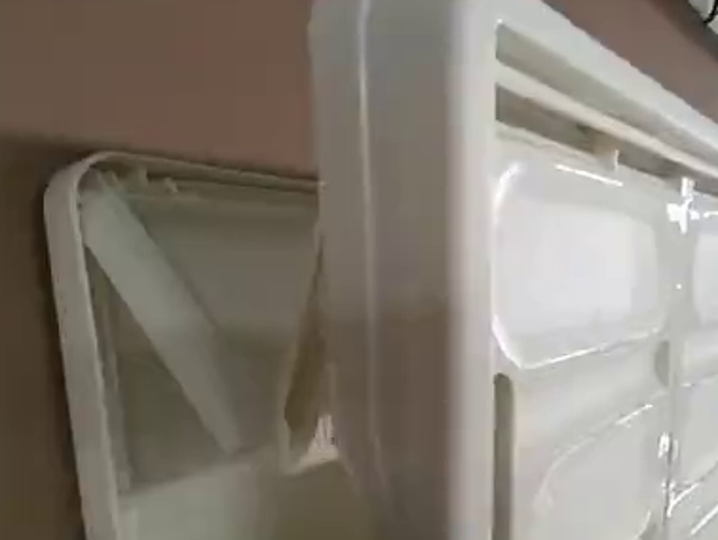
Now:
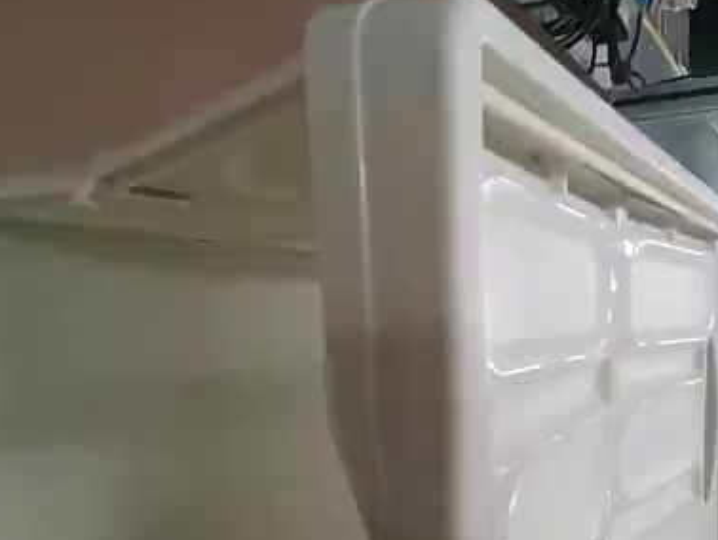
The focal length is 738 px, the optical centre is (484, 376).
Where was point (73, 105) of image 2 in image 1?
[236, 64]
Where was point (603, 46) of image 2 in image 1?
out of view
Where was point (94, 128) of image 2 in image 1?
[257, 90]
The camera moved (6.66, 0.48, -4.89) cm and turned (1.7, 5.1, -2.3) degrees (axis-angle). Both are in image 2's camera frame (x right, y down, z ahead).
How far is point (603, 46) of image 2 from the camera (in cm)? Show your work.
Same point in image 1: out of view, so can't triangulate
Depth ≈ 92.3 cm
